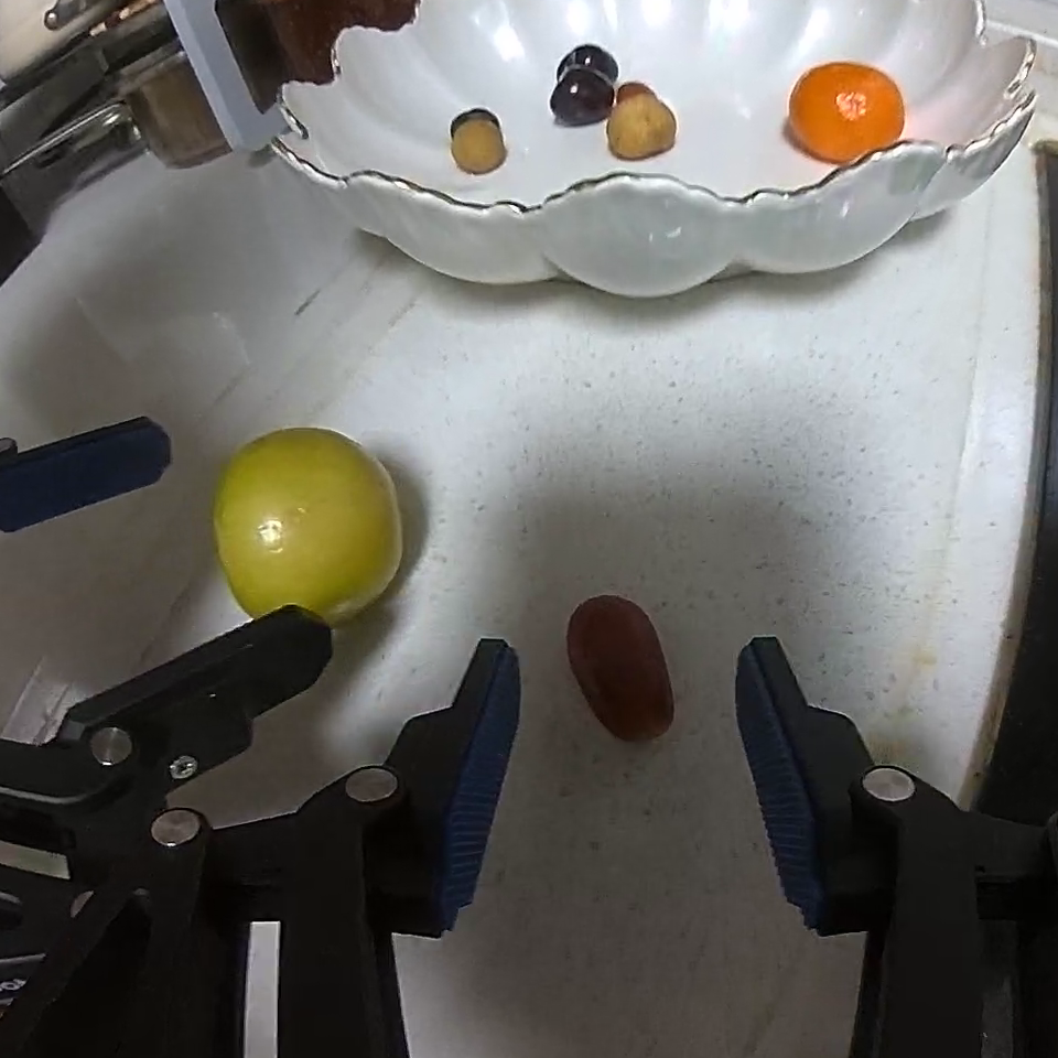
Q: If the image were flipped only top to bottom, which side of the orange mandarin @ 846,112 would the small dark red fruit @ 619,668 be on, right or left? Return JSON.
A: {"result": "left"}
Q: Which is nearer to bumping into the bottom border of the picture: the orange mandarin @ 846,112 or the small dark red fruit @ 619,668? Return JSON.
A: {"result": "the small dark red fruit"}
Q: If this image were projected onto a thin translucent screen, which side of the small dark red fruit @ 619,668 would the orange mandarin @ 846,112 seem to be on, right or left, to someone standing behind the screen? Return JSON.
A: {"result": "left"}
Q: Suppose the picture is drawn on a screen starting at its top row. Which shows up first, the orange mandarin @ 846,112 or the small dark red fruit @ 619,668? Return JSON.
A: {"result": "the orange mandarin"}
